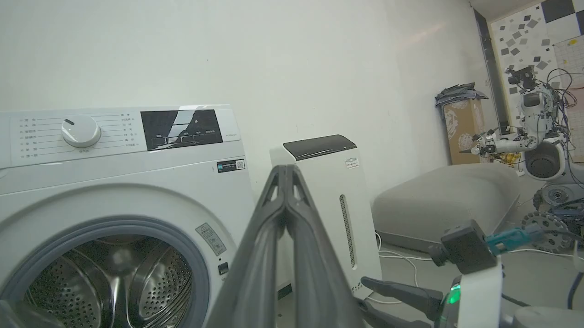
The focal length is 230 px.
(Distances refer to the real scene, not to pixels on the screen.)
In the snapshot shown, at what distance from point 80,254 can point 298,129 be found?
3.284ft

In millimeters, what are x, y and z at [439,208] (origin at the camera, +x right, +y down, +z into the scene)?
(764, 229, 1159)

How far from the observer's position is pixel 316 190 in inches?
33.97

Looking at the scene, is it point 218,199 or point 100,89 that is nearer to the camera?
point 218,199

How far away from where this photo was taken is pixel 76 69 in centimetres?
73.8

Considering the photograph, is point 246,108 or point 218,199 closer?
point 218,199

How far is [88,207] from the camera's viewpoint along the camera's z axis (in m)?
0.376

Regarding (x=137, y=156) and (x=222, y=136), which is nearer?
(x=137, y=156)

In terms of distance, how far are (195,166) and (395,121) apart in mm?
1600

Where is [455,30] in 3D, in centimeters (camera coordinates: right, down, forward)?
(173.6, -141.8, 226.8)

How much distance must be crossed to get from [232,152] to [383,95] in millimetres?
1437

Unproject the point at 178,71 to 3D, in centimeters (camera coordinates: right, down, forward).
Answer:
(-48.1, -39.3, 92.2)

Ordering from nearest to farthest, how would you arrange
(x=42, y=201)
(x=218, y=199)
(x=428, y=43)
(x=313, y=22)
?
(x=42, y=201) → (x=218, y=199) → (x=313, y=22) → (x=428, y=43)

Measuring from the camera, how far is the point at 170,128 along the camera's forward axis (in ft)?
1.518

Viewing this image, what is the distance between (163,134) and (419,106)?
198.5 cm

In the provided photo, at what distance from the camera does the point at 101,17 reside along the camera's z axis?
779mm

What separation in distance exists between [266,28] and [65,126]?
1.057 meters

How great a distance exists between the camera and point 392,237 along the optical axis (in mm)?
1399

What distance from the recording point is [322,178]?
34.94 inches

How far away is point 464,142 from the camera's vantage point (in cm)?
189.0

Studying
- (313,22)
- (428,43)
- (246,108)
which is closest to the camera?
(246,108)

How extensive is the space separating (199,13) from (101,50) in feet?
1.430

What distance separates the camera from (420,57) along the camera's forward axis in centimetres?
188.8
